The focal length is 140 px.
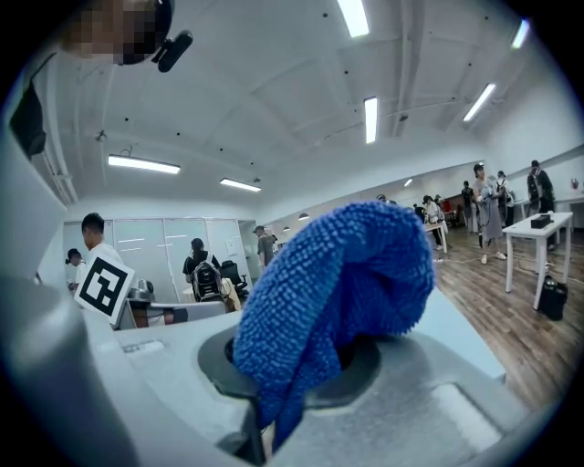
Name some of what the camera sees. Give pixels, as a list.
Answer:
- cloth [339, 275]

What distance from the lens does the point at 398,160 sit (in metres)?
3.163

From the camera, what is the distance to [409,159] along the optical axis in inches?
118.28

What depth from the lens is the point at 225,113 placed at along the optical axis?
1.957 metres

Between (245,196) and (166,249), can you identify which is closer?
(166,249)

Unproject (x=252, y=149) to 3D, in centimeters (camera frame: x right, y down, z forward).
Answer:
(-105.8, -223.2, 317.8)

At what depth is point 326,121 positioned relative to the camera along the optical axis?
2.681 meters

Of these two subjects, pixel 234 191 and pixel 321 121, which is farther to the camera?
pixel 234 191

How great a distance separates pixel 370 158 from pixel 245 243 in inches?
197.10

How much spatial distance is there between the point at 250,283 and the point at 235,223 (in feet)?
6.568

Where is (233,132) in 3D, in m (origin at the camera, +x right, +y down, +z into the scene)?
(-1.308, -2.236, 2.475)

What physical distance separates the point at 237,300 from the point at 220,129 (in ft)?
12.046

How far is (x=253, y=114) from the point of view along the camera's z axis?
2.172m

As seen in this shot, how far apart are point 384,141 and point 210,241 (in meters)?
5.852

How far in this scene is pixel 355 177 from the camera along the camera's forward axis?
12.423 feet

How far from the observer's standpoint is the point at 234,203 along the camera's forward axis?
4385 mm

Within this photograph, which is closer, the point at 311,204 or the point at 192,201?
the point at 192,201

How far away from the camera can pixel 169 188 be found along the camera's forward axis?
2.650m
